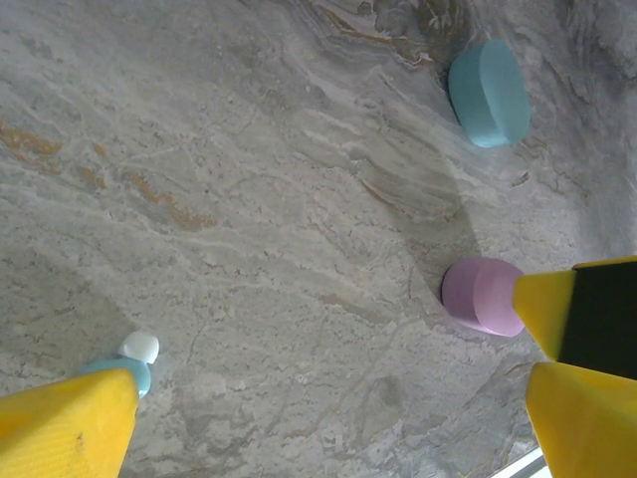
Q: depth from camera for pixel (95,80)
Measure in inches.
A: It's roughly 5.0 in from the lens.
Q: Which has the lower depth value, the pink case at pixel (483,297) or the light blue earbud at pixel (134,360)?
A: The light blue earbud, it seems.
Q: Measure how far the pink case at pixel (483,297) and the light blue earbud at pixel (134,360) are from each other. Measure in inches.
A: Estimated: 6.6 in.
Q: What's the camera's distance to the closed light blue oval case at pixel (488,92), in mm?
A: Maybe 207 mm.
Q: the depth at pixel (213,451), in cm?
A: Around 15.0 cm.
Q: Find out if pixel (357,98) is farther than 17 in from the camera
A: no
